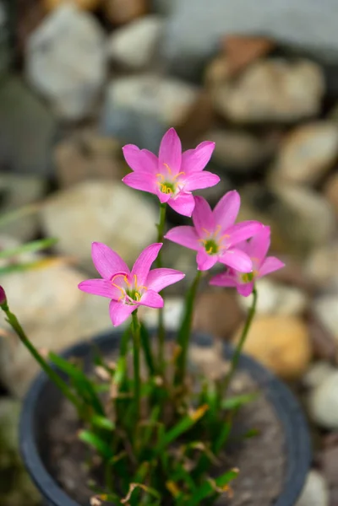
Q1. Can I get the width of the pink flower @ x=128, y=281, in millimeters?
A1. 53 mm.

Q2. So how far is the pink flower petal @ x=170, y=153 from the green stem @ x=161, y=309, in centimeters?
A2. 10.3 cm.

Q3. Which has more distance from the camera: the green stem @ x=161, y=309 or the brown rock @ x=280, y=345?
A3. The brown rock.

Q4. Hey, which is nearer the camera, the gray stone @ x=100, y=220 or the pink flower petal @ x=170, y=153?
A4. The pink flower petal.

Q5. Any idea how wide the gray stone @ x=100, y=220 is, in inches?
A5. 3.8 in.

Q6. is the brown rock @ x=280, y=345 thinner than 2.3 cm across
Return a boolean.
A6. False

